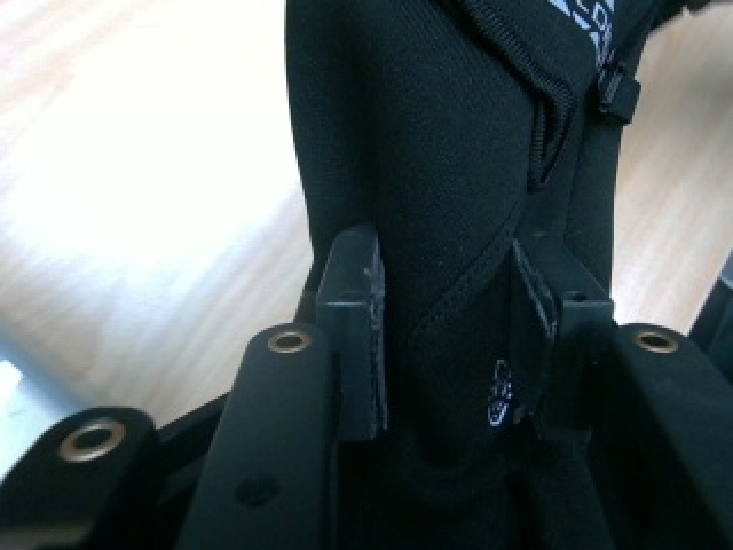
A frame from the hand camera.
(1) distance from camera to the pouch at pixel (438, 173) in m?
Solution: 0.085
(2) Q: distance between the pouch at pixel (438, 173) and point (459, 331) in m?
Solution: 0.029
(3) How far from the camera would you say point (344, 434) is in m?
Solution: 0.082
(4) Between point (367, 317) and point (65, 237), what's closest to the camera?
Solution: point (367, 317)
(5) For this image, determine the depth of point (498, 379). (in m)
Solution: 0.097
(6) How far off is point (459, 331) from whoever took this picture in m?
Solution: 0.092
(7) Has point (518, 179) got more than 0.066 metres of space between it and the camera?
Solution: Yes
